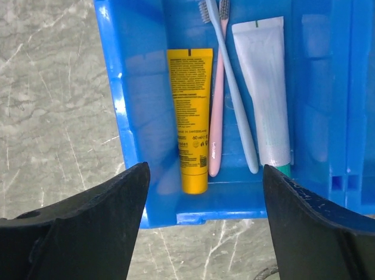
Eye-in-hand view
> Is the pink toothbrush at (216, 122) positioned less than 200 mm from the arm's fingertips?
Yes
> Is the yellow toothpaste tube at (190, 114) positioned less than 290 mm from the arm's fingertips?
Yes
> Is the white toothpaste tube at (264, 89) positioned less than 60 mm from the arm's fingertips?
No
